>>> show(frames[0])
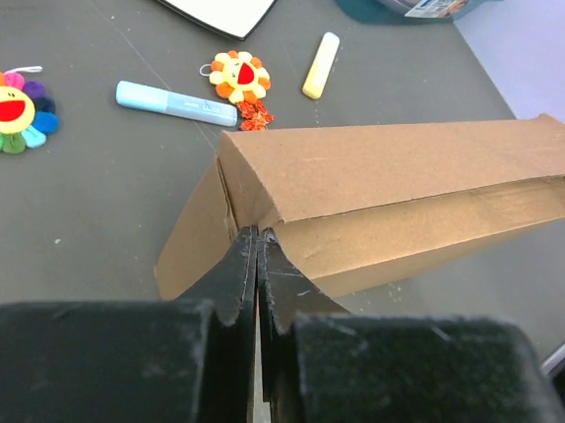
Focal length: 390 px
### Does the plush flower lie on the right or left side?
left

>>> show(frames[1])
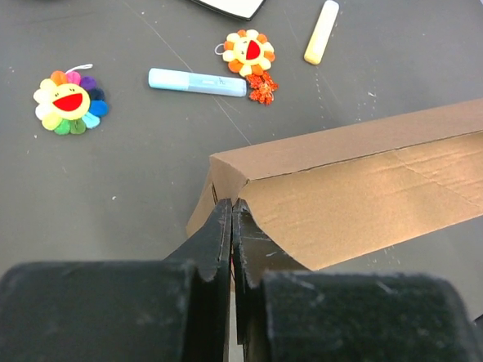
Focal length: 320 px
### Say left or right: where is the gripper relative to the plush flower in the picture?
right

